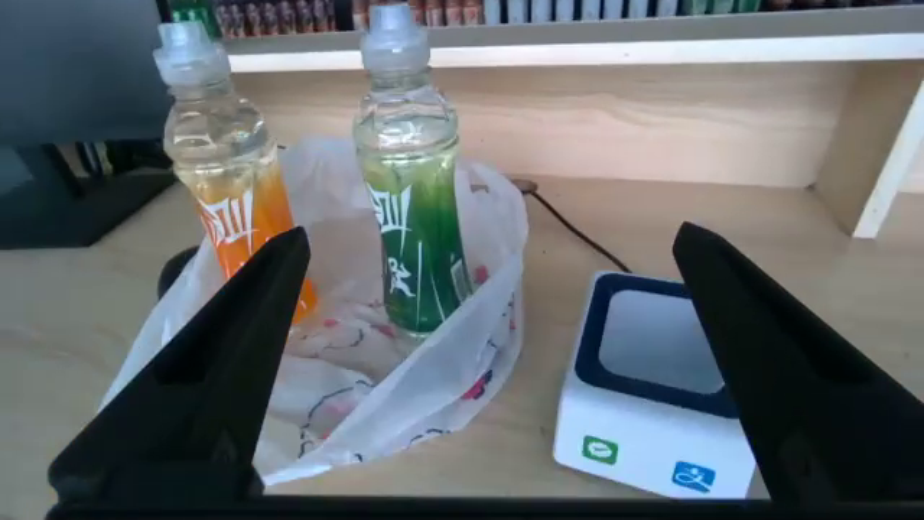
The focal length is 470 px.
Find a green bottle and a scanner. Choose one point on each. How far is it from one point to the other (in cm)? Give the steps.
Green bottle: at (412, 188), depth ≈ 32.0 cm
Scanner: at (657, 390), depth ≈ 27.3 cm
Difference across the image ≈ 19.3 cm
Depth difference = 32.0 - 27.3 = 4.7 cm
Distance = √(difference across the image² + depth difference²) = √(19.3² + 4.7²) = 19.9 cm
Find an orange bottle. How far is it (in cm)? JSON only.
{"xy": [231, 188], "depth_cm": 33.6}
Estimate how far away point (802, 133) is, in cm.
55.5
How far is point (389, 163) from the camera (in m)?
0.313
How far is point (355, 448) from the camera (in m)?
0.288
